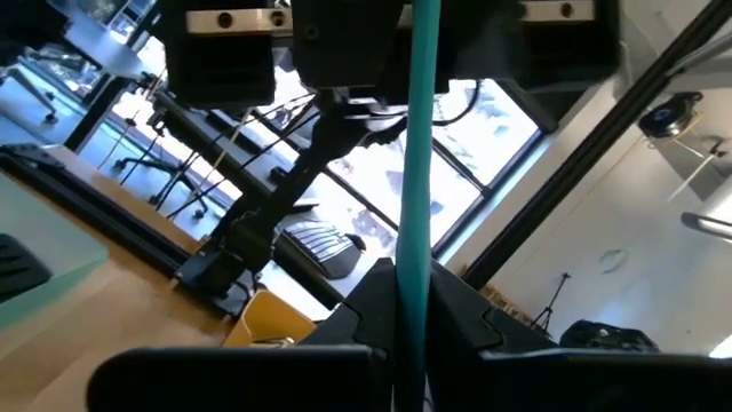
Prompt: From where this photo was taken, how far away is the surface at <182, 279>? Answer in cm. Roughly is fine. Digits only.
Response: 62

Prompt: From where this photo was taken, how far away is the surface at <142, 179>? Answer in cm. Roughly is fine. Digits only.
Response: 254

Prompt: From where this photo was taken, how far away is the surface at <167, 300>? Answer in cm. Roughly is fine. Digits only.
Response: 58

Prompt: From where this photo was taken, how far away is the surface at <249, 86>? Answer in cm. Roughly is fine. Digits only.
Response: 16

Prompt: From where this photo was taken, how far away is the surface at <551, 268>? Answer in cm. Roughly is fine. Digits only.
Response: 335

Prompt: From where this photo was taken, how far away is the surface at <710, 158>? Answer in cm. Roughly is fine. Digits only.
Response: 305

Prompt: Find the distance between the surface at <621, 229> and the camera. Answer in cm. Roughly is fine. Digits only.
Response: 323

